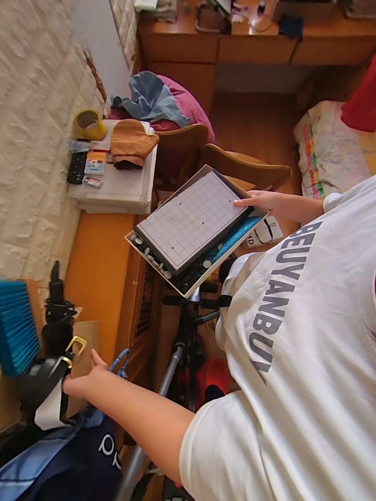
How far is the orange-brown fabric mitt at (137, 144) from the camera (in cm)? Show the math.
Opposite edges: (132, 119), (132, 169)
True size across the line of sight ≈ 17.7 cm
Apparent size = 169 - 119 = 50 px
Focal length ≈ 170 px
Depth = focal length * true size / apparent size = 170 * 17.7 / 50 = 60.2 cm
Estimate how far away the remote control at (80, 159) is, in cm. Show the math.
Opposite edges: (79, 139), (77, 185)
True size across the line of sight ≈ 15.4 cm
Apparent size = sqrt((79 - 77)^2 + (185 - 139)^2) = 46 px
Depth = focal length * true size / apparent size = 170 * 15.4 / 46 = 56.9 cm
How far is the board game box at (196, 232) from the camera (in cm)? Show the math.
Opposite edges: (236, 185), (154, 268)
True size across the line of sight ≈ 29.4 cm
Apparent size = sqrt((236 - 154)^2 + (268 - 185)^2) = 117 px
Depth = focal length * true size / apparent size = 170 * 29.4 / 117 = 42.7 cm
